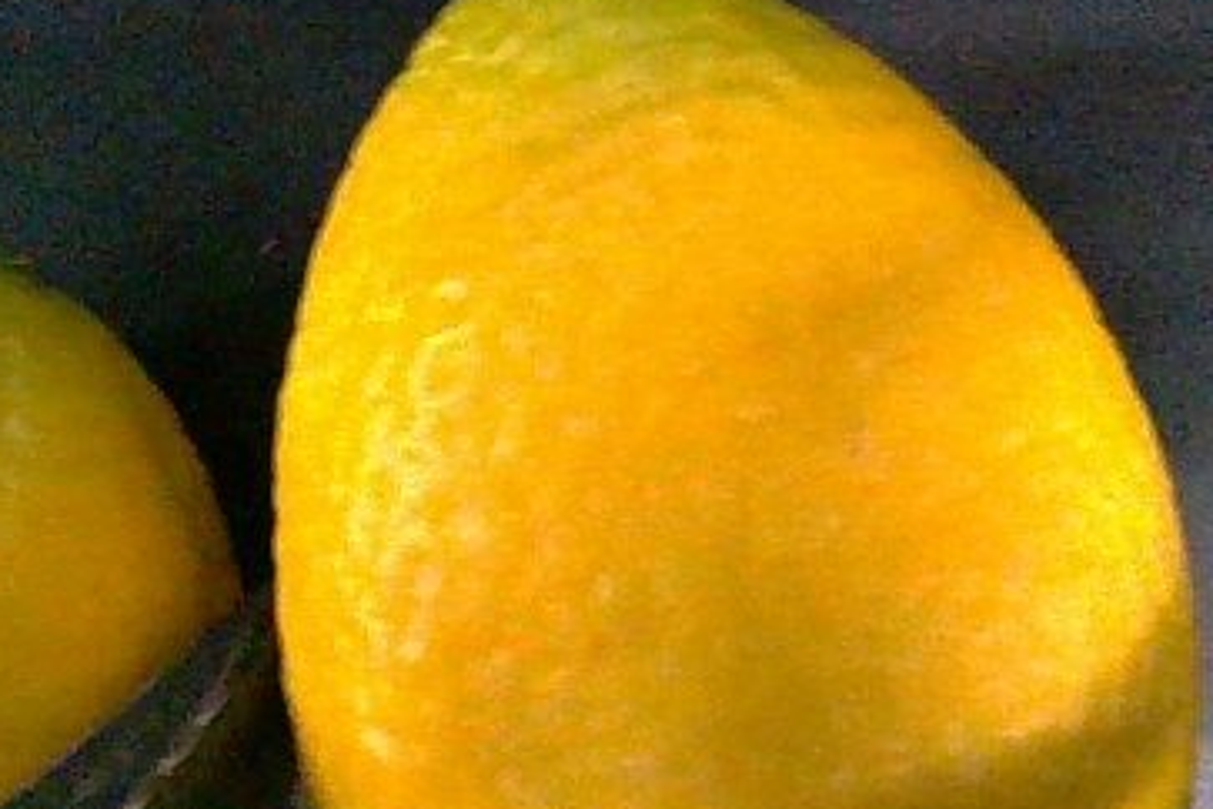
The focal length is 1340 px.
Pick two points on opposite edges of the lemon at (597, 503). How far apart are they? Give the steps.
True size: about 5.5 cm
Edges: (279, 503), (1171, 503)
Size in pixels = 1171 - 279 = 892 px
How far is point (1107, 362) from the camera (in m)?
0.084
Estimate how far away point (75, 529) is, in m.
0.093
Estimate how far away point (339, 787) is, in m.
0.078
